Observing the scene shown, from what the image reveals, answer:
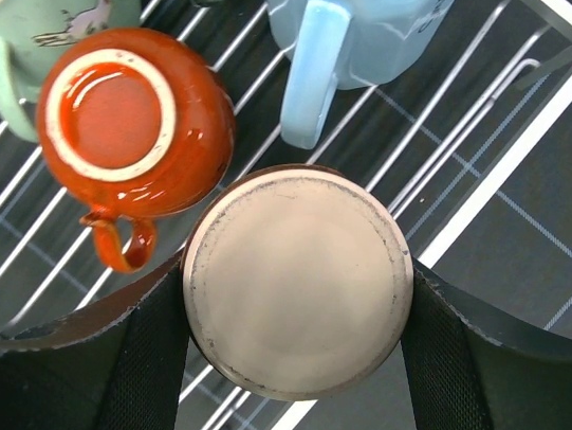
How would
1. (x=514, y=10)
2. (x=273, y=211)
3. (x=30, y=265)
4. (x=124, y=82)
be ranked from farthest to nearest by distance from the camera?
1. (x=30, y=265)
2. (x=514, y=10)
3. (x=124, y=82)
4. (x=273, y=211)

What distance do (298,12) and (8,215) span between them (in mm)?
237

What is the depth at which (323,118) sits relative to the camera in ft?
0.542

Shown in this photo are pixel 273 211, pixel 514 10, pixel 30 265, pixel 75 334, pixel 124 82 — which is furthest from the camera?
pixel 30 265

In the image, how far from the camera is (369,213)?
11.4 centimetres

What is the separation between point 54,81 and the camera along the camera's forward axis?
0.162 meters

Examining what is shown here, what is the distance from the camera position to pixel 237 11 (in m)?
0.256

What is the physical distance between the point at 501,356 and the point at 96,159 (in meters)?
0.150

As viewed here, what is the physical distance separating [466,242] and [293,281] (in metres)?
0.176

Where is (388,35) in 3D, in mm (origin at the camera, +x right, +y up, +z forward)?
(36, 63, 144)

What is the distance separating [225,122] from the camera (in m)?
0.173

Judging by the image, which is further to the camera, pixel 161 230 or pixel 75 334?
pixel 161 230

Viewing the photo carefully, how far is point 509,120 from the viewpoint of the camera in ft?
0.810

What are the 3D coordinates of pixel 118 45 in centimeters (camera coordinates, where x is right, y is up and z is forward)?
(-6.5, 6.6, 16.2)

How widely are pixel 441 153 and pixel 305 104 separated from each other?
0.437ft

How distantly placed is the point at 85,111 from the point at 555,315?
28.1 cm

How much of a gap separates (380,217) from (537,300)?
0.197m

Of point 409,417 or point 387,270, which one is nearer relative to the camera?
point 387,270

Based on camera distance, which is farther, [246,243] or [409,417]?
[409,417]

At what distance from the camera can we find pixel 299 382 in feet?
0.390

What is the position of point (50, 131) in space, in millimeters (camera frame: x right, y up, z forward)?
(-91, 32, 162)

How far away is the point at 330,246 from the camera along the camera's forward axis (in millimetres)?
115

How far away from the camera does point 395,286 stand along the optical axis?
116 mm
